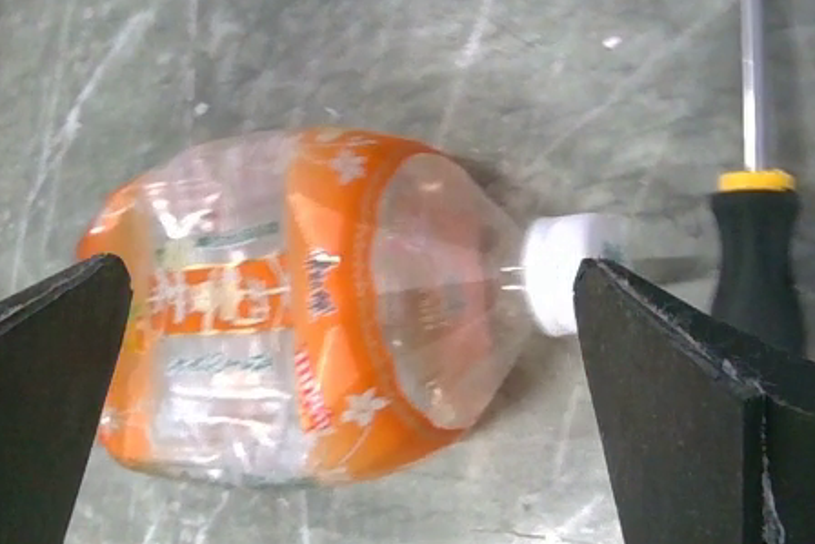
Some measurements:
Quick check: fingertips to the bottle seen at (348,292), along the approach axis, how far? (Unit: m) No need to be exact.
0.03 metres
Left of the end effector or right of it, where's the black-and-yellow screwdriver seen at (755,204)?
right
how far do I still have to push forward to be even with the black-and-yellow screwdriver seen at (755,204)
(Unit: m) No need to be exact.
0.03 metres
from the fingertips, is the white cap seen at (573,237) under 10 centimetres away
yes
